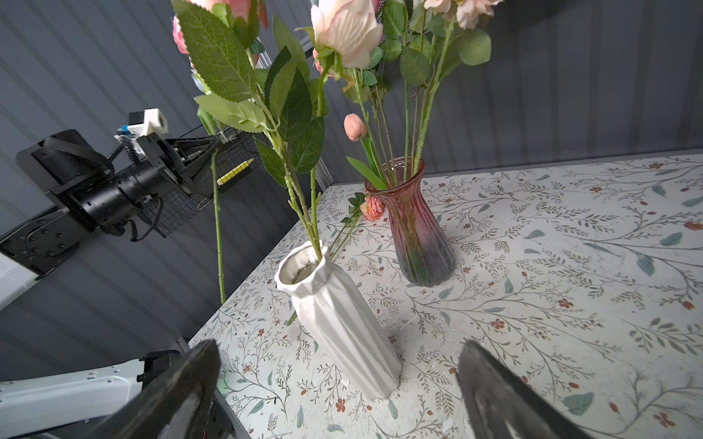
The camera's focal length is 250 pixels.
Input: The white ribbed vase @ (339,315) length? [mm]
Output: around 245 mm
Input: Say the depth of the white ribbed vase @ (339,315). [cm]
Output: The depth is 27.9 cm.
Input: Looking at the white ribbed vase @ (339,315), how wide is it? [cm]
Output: Close to 7.5 cm.
